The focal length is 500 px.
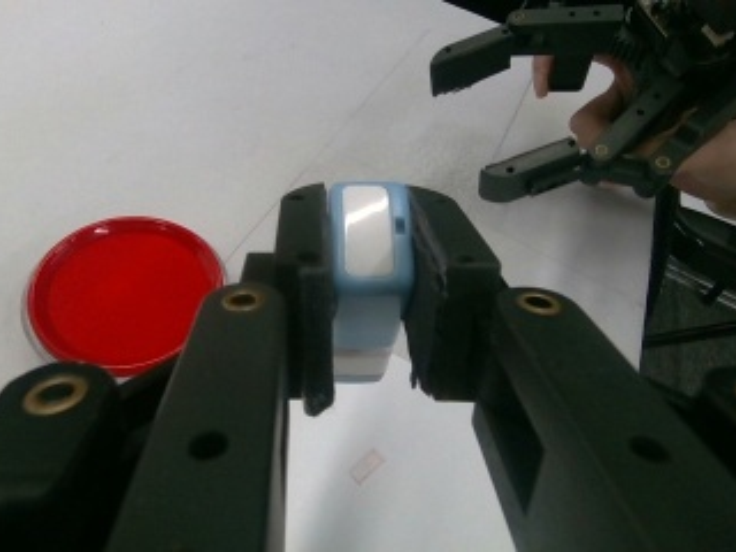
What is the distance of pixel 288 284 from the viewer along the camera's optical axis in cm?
8.6

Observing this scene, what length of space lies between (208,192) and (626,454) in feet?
0.773

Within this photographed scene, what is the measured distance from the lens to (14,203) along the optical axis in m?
0.219

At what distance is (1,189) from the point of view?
0.221 metres

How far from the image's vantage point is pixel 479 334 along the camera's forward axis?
0.089m

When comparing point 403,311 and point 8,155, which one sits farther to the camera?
point 8,155

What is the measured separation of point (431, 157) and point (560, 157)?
11.2cm

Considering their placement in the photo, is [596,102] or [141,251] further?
[596,102]

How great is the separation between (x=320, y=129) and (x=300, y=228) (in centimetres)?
22.2

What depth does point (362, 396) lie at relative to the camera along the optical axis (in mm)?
209

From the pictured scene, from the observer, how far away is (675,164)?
8.13 inches

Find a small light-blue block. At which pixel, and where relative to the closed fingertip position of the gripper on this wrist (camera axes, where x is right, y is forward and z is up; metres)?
[369,270], offset (0.004, -0.007, -0.003)

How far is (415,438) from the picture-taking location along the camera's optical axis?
0.204m

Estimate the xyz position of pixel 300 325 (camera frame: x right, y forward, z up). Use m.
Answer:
(-0.012, 0.087, -0.009)

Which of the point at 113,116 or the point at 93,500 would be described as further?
the point at 113,116

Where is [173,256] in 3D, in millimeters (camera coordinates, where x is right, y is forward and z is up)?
(-84, 210, 8)

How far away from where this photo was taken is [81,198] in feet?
0.754

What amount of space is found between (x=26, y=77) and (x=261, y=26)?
0.162 m
